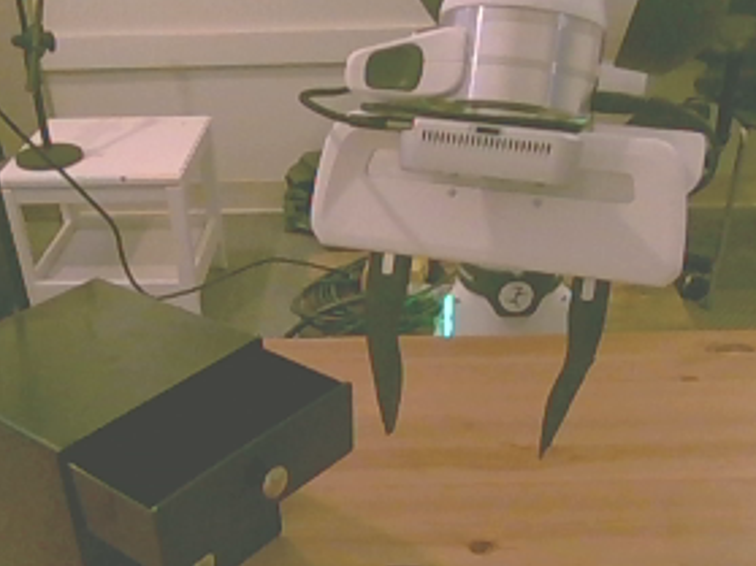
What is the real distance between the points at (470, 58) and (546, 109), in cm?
4.6
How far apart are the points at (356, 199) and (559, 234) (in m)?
0.111
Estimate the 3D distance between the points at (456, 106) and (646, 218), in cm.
11.2
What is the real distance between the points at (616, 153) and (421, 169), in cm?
10.2
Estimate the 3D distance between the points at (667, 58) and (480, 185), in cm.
15.8
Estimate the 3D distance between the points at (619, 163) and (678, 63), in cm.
13.0
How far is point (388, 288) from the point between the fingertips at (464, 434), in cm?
9.3
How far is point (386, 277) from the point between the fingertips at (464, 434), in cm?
9.9
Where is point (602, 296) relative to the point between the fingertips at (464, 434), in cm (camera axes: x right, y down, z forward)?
6.9, -7.3, -4.0
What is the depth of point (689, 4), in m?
0.595
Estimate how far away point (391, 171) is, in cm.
57.3
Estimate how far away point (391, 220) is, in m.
0.573
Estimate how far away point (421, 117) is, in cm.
55.2
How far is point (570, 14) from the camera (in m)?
0.520
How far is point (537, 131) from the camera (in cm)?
54.2
